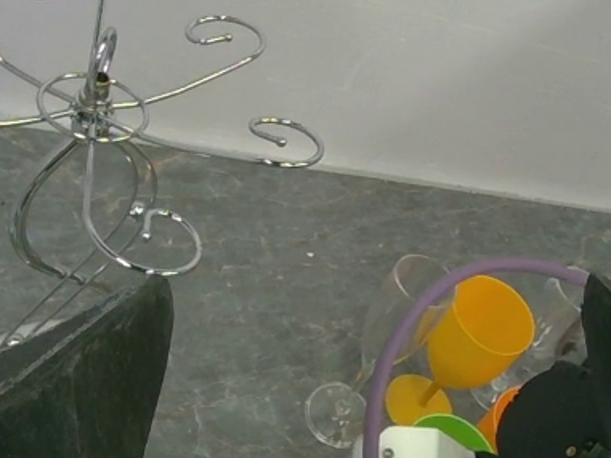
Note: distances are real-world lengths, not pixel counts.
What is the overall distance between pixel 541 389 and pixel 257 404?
0.396 m

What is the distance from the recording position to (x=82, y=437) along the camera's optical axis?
0.360ft

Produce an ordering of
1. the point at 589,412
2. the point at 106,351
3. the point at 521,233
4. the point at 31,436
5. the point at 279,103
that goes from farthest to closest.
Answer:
the point at 521,233, the point at 279,103, the point at 589,412, the point at 106,351, the point at 31,436

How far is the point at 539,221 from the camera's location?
0.990 m

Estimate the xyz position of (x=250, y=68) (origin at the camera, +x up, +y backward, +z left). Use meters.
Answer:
(0.191, -0.829, 0.062)

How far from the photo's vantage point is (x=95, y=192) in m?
0.780

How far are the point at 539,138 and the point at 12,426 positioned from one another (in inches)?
37.99

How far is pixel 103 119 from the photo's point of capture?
38.1 centimetres

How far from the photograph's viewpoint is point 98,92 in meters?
0.378

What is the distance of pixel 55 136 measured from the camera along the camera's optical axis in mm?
817

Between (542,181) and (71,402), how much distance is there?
39.76 inches

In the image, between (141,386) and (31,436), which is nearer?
(31,436)

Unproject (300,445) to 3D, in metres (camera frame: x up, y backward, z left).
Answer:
(-0.197, -0.642, 0.002)

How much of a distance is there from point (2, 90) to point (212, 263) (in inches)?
12.26

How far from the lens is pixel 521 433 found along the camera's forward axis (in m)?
0.297

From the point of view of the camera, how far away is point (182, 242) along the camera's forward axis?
0.766 m

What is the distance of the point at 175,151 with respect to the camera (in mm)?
860

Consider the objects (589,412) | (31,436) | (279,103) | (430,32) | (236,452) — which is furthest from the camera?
(279,103)

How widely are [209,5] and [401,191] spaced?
351 millimetres

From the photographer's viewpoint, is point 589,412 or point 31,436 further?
point 589,412

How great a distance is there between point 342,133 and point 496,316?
14.99 inches

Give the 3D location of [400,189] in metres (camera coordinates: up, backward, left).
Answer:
(0.054, -0.942, -0.132)

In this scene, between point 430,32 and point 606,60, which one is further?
point 606,60
